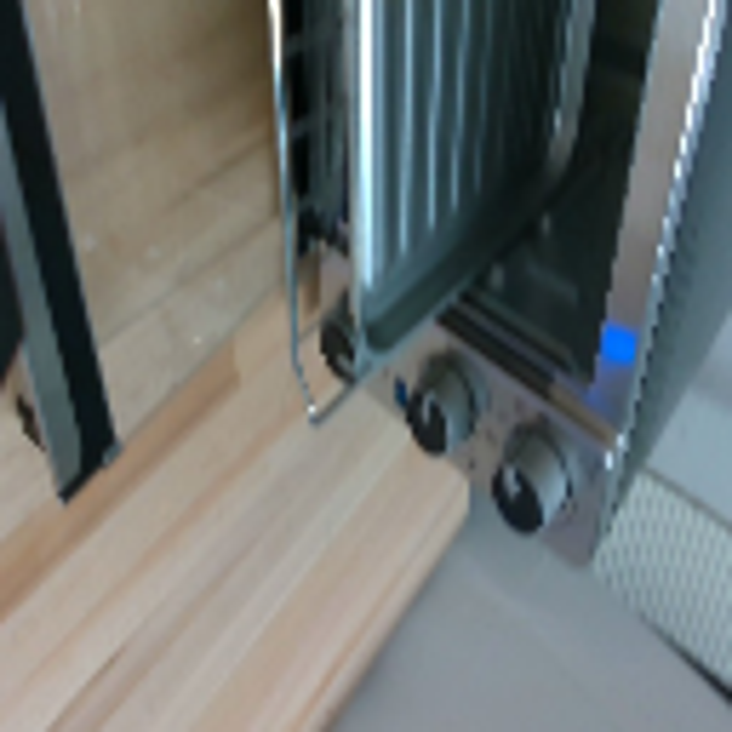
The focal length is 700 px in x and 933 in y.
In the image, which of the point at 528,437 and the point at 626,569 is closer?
the point at 528,437

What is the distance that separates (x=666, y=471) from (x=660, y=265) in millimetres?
482

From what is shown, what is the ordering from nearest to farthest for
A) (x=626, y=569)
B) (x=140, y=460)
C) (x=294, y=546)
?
(x=140, y=460), (x=294, y=546), (x=626, y=569)

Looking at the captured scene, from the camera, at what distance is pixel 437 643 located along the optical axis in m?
0.731

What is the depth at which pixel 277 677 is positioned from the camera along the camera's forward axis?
572mm

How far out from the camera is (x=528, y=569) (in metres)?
0.781

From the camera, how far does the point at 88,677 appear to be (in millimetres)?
407

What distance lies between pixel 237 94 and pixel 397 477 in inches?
13.47

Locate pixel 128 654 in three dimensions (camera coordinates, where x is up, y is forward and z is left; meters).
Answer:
(-0.131, 0.429, 0.143)

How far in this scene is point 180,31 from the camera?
0.330m

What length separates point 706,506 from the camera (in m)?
0.712

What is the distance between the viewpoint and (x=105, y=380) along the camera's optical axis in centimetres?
34.5

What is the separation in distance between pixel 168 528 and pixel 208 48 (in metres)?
0.210

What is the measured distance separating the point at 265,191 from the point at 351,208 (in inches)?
3.99

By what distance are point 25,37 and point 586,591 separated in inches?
26.82

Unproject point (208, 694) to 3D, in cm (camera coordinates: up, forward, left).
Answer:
(-17.6, 50.6, 11.3)

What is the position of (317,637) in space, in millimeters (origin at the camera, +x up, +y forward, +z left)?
(-174, 606, 42)

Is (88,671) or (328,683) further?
(328,683)

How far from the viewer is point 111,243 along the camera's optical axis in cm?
33.0

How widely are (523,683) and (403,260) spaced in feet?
1.546

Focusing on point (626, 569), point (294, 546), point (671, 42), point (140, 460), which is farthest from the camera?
point (626, 569)

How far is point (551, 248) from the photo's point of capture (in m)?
0.404
